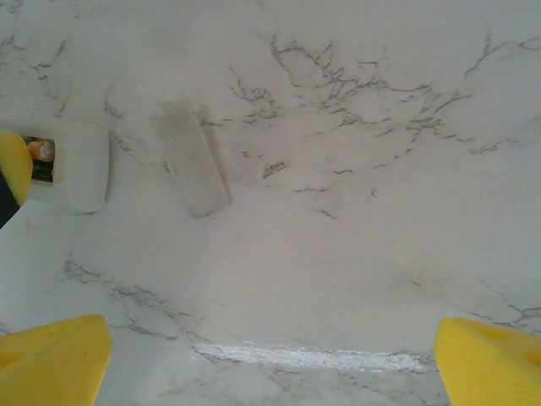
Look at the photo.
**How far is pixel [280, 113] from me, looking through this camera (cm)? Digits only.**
16.3

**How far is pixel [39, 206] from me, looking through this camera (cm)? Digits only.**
20.9

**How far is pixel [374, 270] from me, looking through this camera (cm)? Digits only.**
15.7

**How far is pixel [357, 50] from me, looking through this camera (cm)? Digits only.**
15.1

